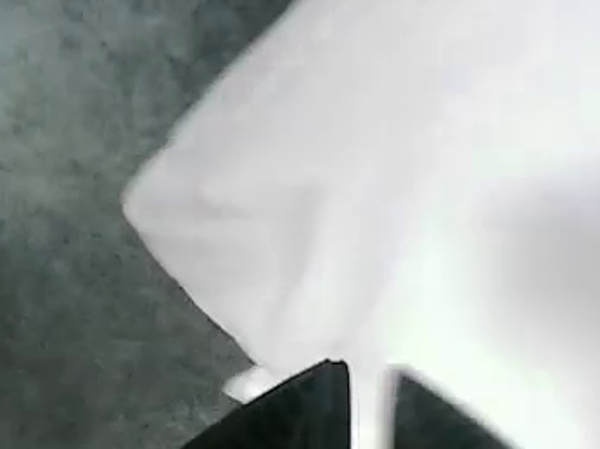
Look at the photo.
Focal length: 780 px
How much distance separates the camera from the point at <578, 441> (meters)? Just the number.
0.216
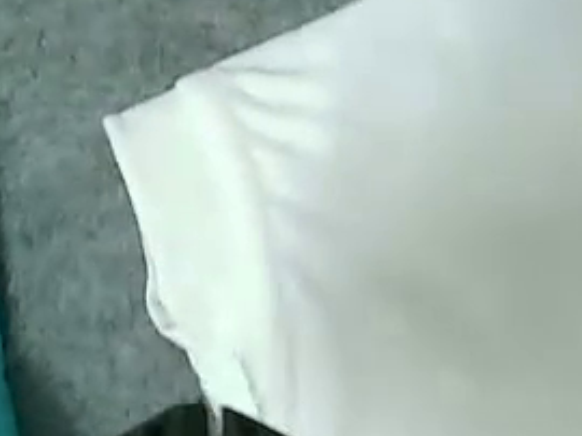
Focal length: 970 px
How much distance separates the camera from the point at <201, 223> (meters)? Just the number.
0.239
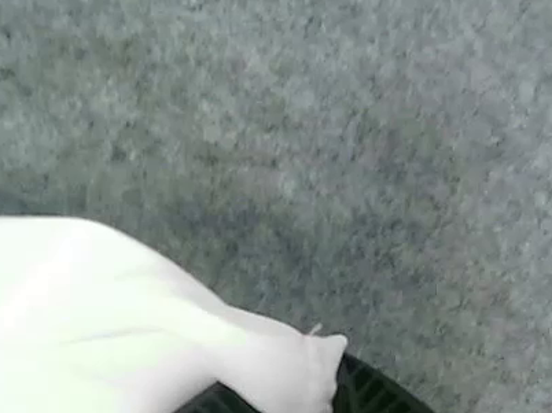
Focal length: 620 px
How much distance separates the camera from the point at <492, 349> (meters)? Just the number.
0.212
